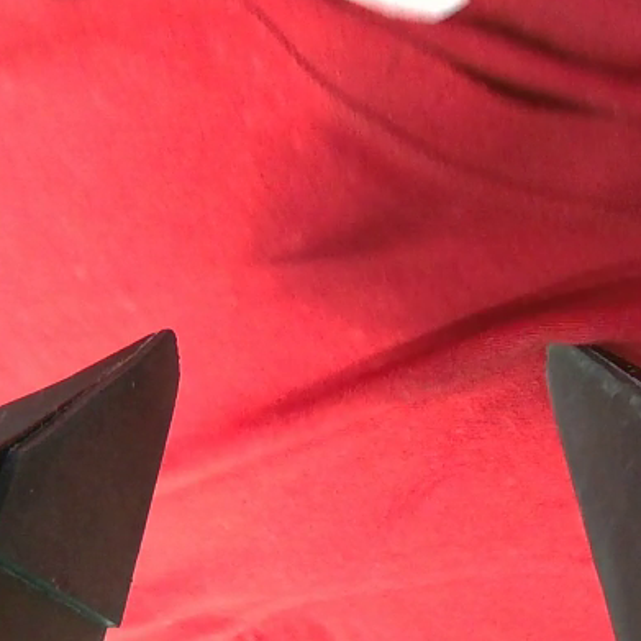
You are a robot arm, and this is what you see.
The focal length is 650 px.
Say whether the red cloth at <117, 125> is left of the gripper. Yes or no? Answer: yes
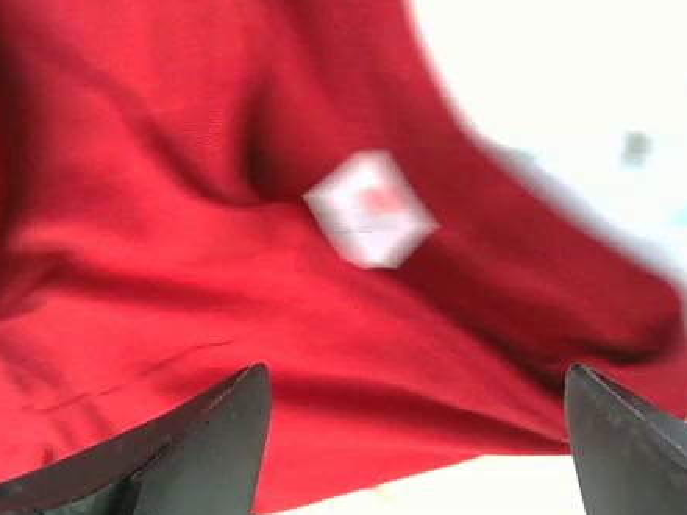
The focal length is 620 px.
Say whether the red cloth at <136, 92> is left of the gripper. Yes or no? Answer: yes
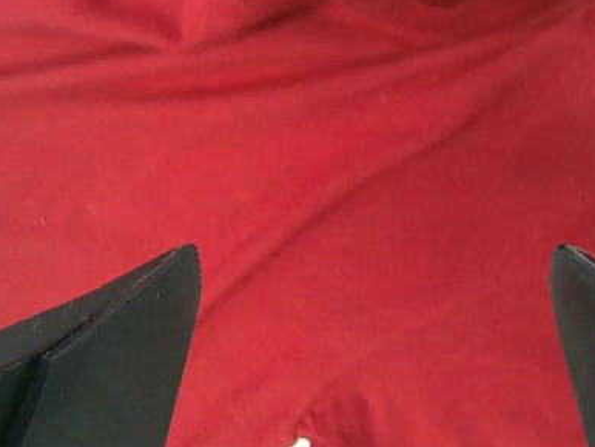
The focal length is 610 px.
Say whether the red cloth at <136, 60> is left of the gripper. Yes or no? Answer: yes
